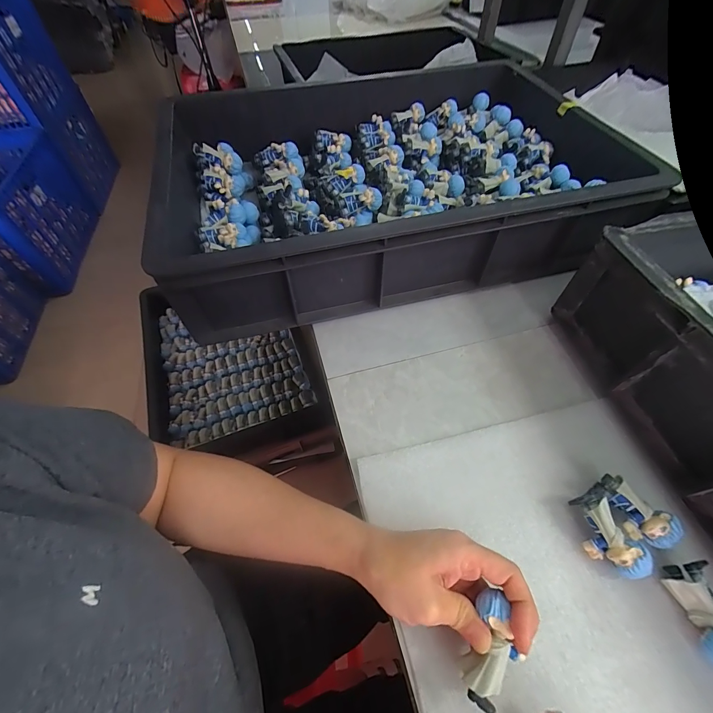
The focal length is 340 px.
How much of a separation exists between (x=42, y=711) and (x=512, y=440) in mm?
348

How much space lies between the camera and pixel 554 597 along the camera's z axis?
26.3 centimetres

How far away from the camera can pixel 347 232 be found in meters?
0.33

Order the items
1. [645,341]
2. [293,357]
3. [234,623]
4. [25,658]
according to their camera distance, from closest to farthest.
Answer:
[25,658] < [645,341] < [234,623] < [293,357]

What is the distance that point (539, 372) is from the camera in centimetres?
38.2

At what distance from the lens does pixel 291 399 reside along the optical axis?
88.1cm

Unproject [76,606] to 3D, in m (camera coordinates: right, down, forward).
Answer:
(-0.133, 0.118, 0.162)

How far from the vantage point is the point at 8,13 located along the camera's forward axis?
144.6 centimetres

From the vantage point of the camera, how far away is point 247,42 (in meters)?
1.43

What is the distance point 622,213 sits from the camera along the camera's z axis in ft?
1.33

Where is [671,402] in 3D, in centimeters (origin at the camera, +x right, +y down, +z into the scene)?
(28.2, 4.1, 30.6)

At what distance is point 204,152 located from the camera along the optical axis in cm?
48.9

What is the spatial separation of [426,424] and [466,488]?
0.07m

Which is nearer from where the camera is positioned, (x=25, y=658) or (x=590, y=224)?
(x=25, y=658)

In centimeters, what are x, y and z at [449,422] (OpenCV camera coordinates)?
(9.6, 6.8, 35.0)

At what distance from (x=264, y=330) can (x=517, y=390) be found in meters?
0.29

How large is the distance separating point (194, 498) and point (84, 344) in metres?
1.68

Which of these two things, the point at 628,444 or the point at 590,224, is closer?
the point at 628,444

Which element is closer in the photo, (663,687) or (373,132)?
(663,687)

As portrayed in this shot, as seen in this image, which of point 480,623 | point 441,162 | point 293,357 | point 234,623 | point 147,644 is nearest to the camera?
point 147,644

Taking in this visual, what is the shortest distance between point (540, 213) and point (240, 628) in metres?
0.53

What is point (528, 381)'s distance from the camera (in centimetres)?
37.5

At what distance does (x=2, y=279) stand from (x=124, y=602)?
178.4 centimetres
